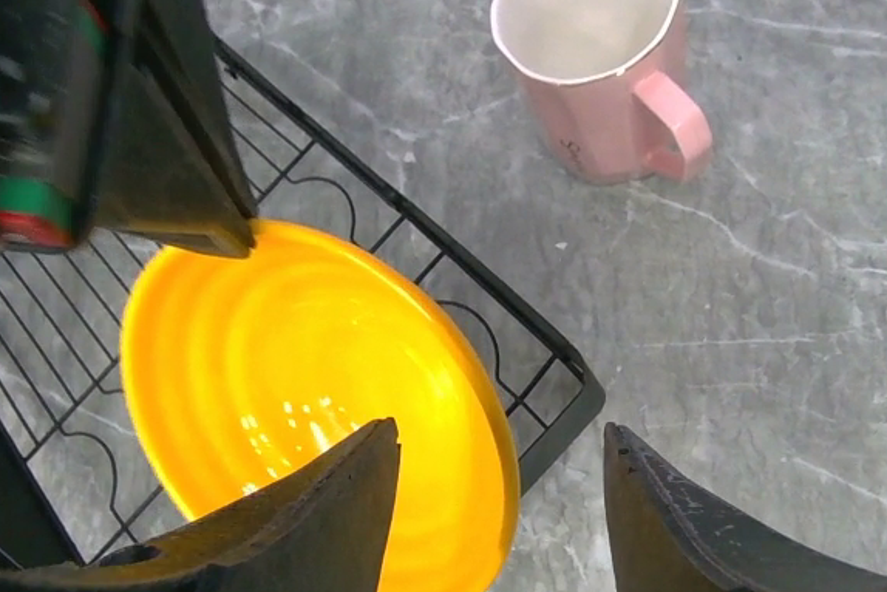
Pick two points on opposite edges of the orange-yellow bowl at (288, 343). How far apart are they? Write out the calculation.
Actual size ~ 12.2 cm
Edge pixels: (130, 299), (515, 525)
Size in the image = sqrt((515 - 130)**2 + (525 - 299)**2) = 446 px
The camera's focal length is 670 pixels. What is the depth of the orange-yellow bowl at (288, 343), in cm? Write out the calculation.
Distance = focal length * actual size / size in the image = 670 * 12.2 / 446 = 18.3 cm
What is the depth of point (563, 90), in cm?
27.8
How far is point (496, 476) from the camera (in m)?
0.17
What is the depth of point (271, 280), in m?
0.18
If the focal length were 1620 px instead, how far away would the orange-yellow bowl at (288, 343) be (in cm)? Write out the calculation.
Distance = focal length * actual size / size in the image = 1620 * 12.2 / 446 = 44.3 cm
